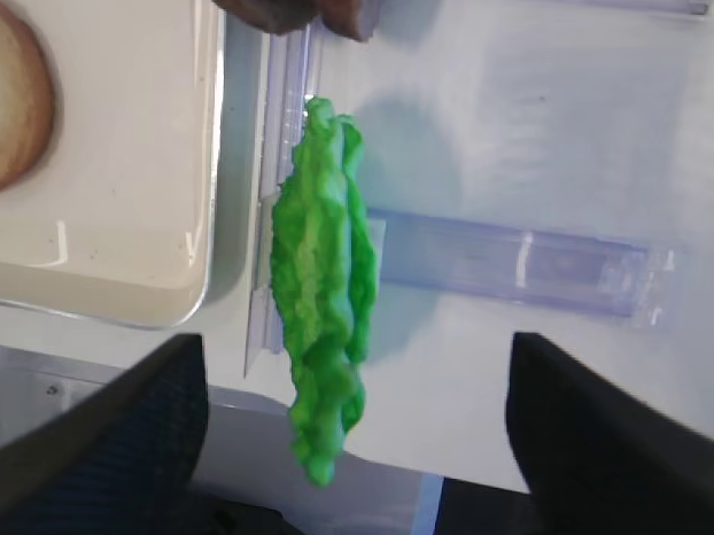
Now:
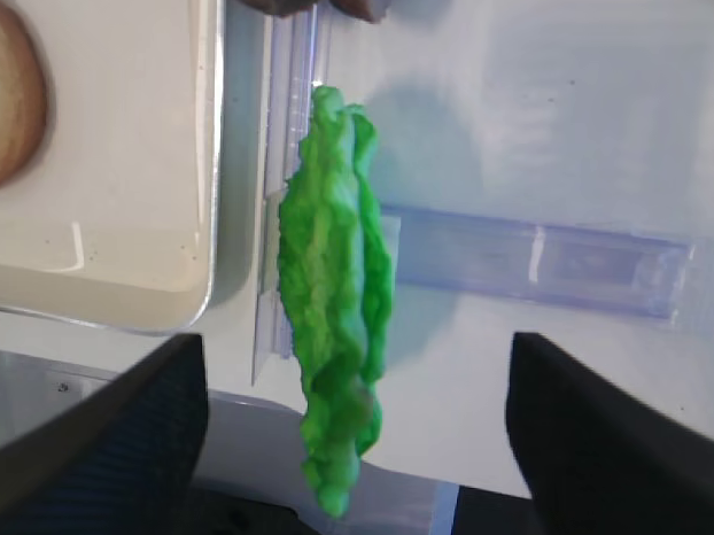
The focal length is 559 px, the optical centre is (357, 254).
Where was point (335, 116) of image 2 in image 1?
[327, 123]
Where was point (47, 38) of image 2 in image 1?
[57, 48]
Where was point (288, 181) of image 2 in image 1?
[281, 186]
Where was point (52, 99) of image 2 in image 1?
[59, 105]
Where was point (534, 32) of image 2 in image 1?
[509, 53]
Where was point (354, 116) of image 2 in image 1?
[343, 125]
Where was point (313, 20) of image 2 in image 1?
[307, 38]
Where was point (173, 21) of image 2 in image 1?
[177, 35]
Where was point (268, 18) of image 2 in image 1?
[265, 36]
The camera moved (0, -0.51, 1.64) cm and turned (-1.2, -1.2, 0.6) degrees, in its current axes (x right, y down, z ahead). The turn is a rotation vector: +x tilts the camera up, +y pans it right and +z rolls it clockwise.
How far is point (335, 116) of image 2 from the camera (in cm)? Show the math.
Match in image 1: (327, 123)
Lens distortion: small
Without the rotation = (327, 123) rotated by (1.2, 1.2, -0.6) degrees = (337, 111)
Shift in y = 111 - 116 = -5 px, too small to triangulate
Depth by eye ≈ 13.1 cm
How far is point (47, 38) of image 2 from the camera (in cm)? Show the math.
Match in image 1: (57, 48)
Lens distortion: small
Without the rotation = (57, 48) rotated by (1.2, 1.2, -0.6) degrees = (67, 40)
Shift in x = 67 - 47 = 20 px
Pixels from centre = 67 - 357 = -290 px
Depth = (focal length · move right - pixels from centre · move ahead) / shift = (559 · 0 - (-290) · 1.64) / 20 = (0 - (-475.6)) / 20 = 475.6 / 20 = 23.8 cm
